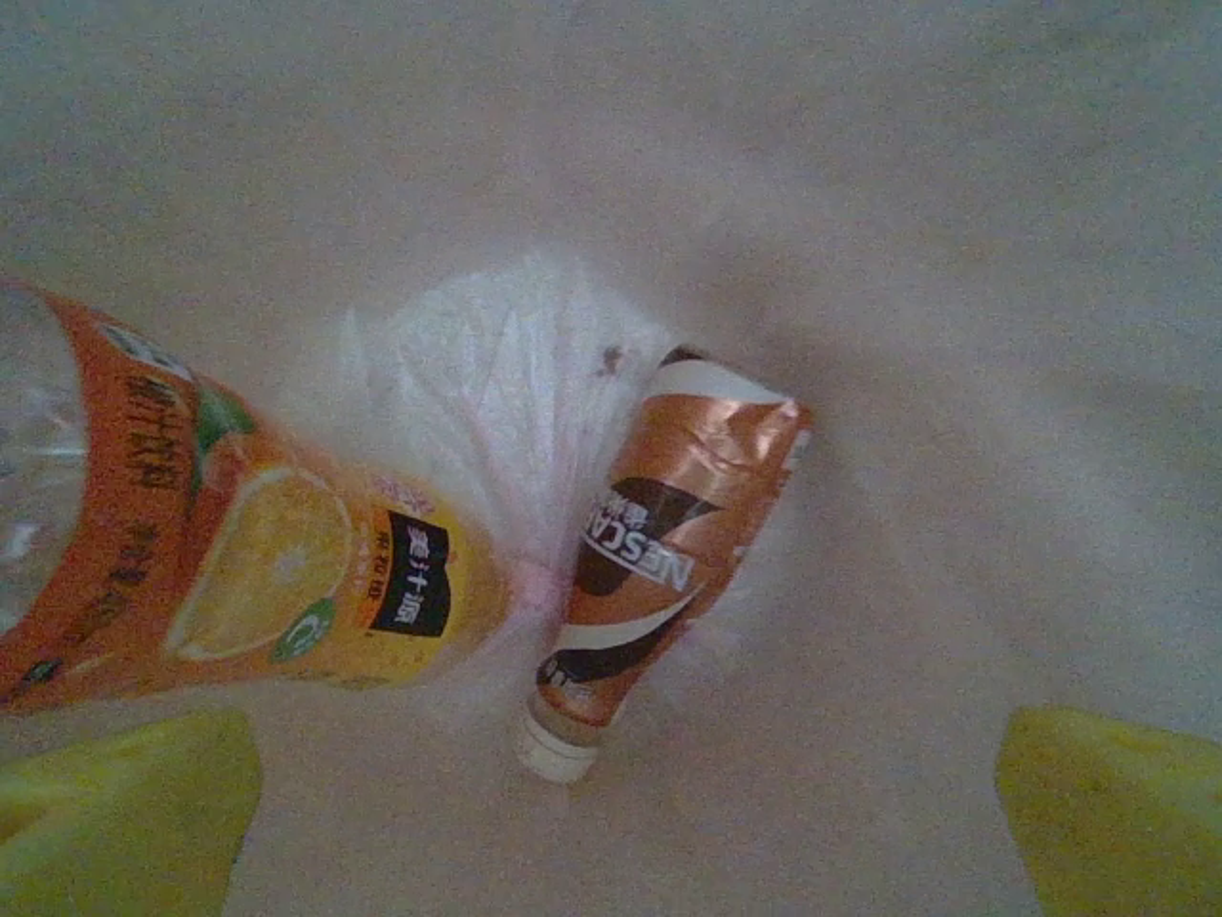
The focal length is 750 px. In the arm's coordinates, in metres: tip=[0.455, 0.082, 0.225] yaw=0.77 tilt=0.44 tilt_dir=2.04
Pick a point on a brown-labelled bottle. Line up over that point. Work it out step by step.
Brown-labelled bottle: at (659, 545)
Going straight down, the gripper lands at: (550, 534)
Gap right in the picture ≈ 0.032 m
Gap up in the picture ≈ 0.003 m
Picture right, in the arm's axes = (cos(yaw), sin(yaw)) = (cos(0.77), sin(0.77)) = (0.718, 0.696)
Picture up, in the arm's axes = (-sin(yaw), cos(yaw)) = (-0.696, 0.718)
Move = gap right × picture right + gap up × picture up = 0.032 × (0.718, 0.696) + 0.003 × (-0.696, 0.718) = (0.021, 0.024) m
New position = tip + move = (0.455, 0.082) + (0.021, 0.024) = (0.476, 0.106) m
Length of the move = √(0.021² + 0.024²) = 0.032 m
Lined up before moving (within 0.02 m)? 0.032 ≥ 0.02, so no
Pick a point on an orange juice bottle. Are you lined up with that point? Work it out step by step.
Orange juice bottle: at (210, 554)
Going straight down, the gripper lands at: (550, 534)
Gap right in the picture ≈ -0.060 m
Gap up in the picture ≈ 0.022 m (measured in the arm's xy plane; from this camera angle, the point appears below the landing spot)
Picture right, in the arm's axes = (cos(yaw), sin(yaw)) = (cos(0.77), sin(0.77)) = (0.718, 0.696)
Picture up, in the arm's axes = (-sin(yaw), cos(yaw)) = (-0.696, 0.718)
Move = gap right × picture right + gap up × picture up = -0.060 × (0.718, 0.696) + 0.022 × (-0.696, 0.718) = (-0.058, -0.026) m
New position = tip + move = (0.455, 0.082) + (-0.058, -0.026) = (0.397, 0.056) m
Length of the move = √((-0.058)² + (-0.026)²) = 0.064 m
Lined up (within 0.02 m)? 0.064 ≥ 0.02, so no
